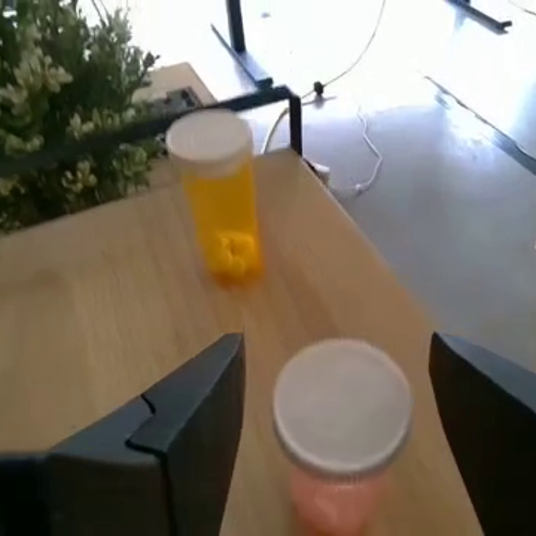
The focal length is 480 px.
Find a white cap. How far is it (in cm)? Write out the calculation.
Pixel: (341, 392)
Edge pixels: (343, 340), (343, 475)
Apparent size = 475 - 340 = 135 px
Real size ≈ 2.7 cm
Distance from the camera = focal length × real size / apparent size = 480 × 2.7 / 135 = 9.6 cm
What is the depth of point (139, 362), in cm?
16.5
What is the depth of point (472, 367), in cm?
8.5
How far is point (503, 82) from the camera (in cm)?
217.9
